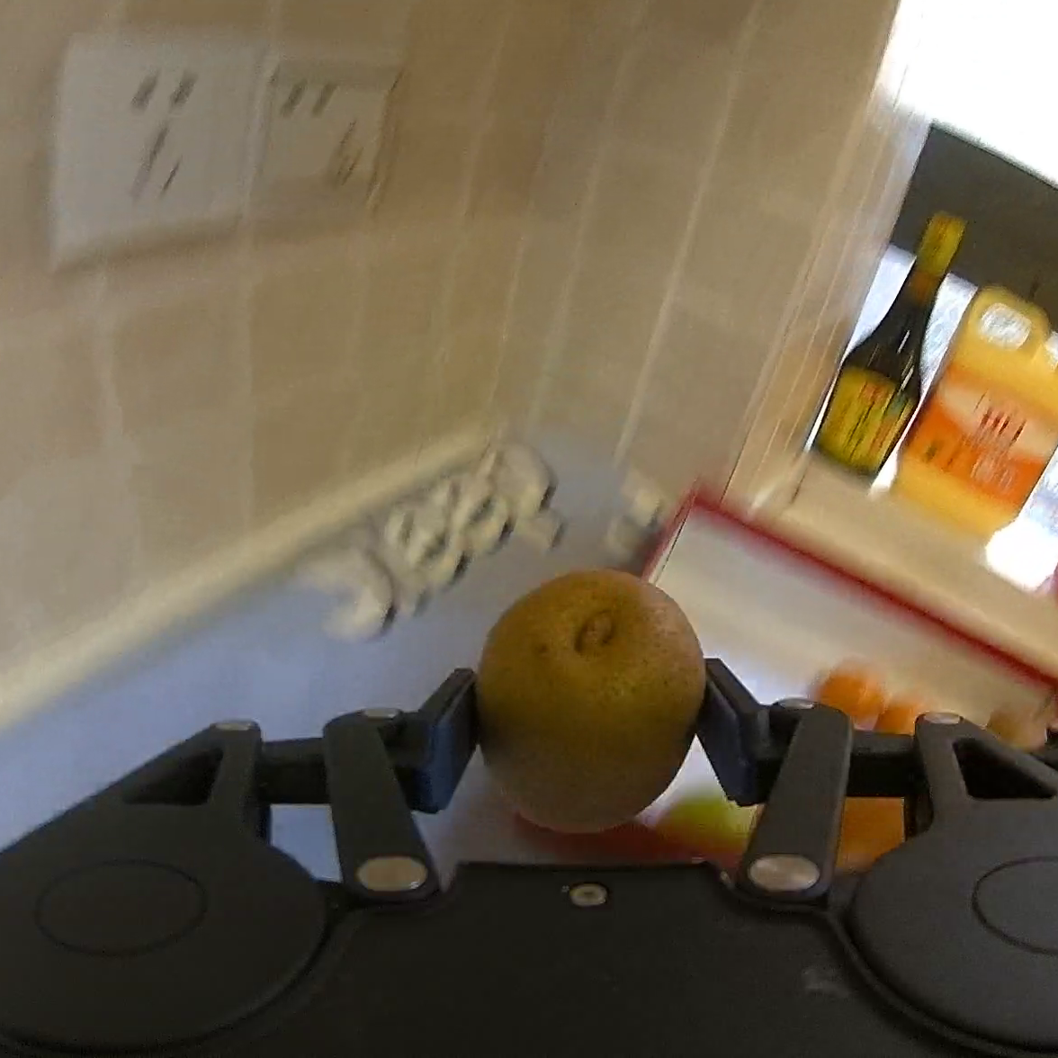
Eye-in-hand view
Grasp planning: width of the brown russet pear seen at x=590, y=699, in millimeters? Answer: 44
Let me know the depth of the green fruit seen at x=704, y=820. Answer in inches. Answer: 10.2
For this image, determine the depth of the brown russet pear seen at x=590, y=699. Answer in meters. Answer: 0.118
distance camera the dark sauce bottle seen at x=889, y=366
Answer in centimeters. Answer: 57.7
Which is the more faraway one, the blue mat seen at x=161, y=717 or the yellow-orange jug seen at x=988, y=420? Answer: yellow-orange jug
